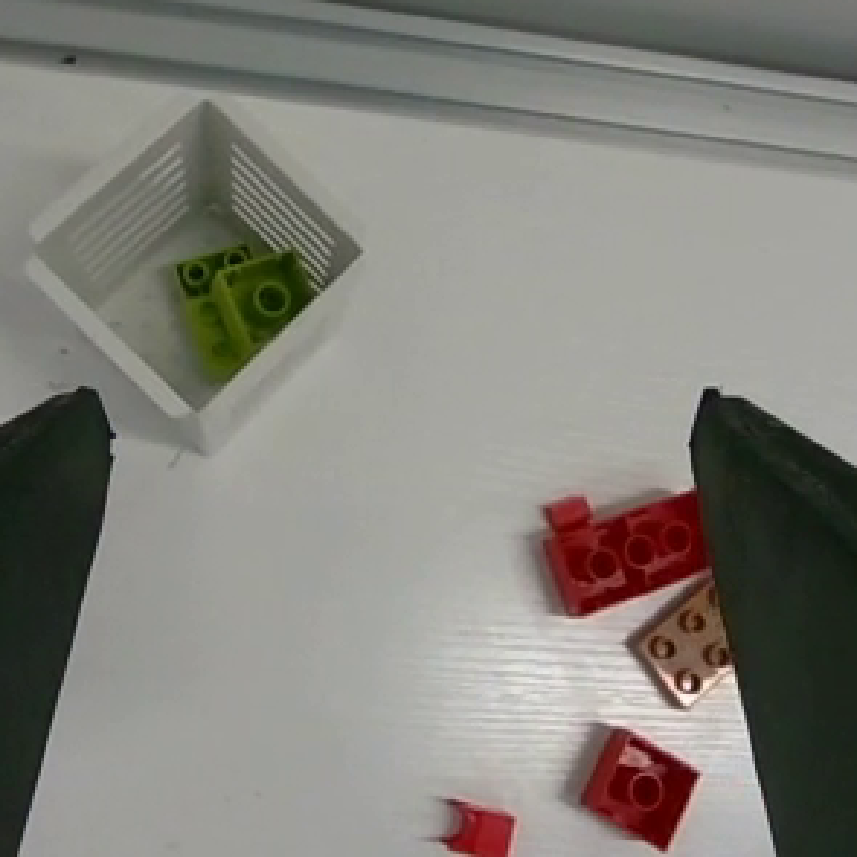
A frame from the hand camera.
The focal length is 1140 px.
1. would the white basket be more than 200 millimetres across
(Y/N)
N
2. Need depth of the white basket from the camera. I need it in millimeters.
431 millimetres
